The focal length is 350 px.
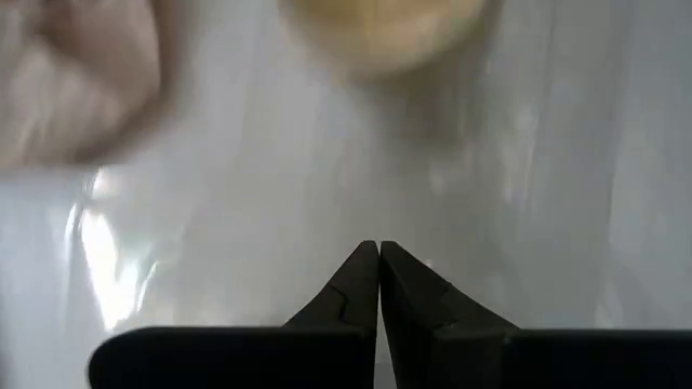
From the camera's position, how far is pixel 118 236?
0.860ft

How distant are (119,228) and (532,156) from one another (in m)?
0.28

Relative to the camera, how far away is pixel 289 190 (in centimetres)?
21.8

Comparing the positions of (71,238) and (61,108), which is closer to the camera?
(61,108)

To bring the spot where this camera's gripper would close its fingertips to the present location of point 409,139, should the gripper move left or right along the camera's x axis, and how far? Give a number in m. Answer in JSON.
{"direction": "right", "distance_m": 0.024}

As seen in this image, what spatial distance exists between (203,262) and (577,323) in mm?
221

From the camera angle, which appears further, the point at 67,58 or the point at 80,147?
the point at 80,147

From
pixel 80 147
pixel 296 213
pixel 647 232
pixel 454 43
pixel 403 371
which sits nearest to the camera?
pixel 403 371

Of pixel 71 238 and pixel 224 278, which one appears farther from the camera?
pixel 71 238

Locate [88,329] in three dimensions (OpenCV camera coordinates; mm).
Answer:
(-203, 103, 270)

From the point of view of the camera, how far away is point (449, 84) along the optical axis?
0.19 m

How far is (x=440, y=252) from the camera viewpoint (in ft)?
0.62

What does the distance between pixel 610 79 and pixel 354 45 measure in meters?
0.13

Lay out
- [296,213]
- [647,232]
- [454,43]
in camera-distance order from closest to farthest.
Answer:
[647,232] < [454,43] < [296,213]

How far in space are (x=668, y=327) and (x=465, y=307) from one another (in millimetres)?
157

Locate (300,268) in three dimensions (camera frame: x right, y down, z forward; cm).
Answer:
(-3.0, 4.3, 21.4)

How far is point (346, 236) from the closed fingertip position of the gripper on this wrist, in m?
0.10

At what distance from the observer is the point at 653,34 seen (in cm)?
16.3

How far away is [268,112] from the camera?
0.736 feet

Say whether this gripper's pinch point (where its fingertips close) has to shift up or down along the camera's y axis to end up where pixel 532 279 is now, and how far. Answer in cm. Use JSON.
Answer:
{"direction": "down", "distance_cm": 2.2}

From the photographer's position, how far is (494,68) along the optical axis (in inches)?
7.22

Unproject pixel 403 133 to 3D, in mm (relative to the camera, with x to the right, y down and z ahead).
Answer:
(31, -36, 196)

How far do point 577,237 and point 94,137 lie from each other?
30.7cm

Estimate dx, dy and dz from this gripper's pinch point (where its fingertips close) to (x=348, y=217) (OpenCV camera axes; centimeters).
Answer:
(-1.0, -0.7, 9.5)

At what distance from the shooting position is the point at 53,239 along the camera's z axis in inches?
11.21

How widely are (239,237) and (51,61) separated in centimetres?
16.4

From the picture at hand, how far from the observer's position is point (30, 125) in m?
0.23
